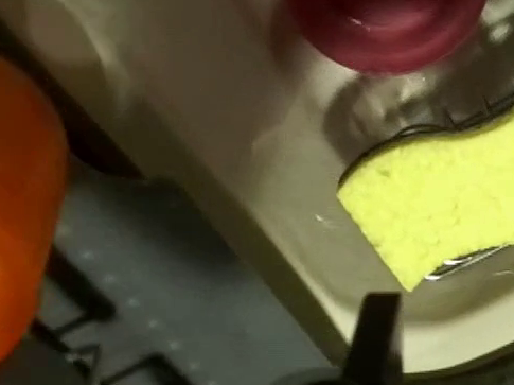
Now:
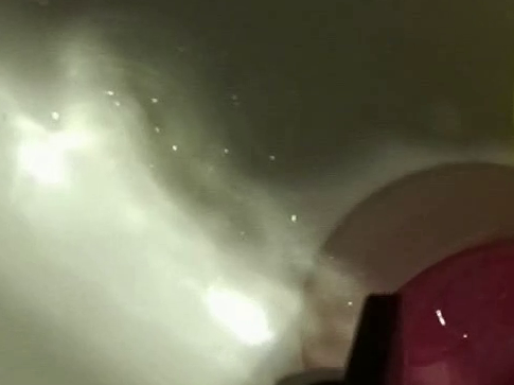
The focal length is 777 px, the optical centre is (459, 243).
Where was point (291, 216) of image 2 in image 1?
out of view
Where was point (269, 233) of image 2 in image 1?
out of view
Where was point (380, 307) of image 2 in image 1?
on the gripper
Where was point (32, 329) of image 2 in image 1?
out of view
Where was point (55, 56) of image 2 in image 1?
out of view
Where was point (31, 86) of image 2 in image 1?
out of view
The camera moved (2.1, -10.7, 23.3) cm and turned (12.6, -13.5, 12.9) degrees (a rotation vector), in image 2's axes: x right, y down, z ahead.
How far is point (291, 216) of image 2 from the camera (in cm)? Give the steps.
Match in image 1: out of view, so can't triangulate
Depth: about 25.9 cm
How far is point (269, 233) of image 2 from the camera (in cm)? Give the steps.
Match in image 1: out of view, so can't triangulate
Depth: about 26.1 cm
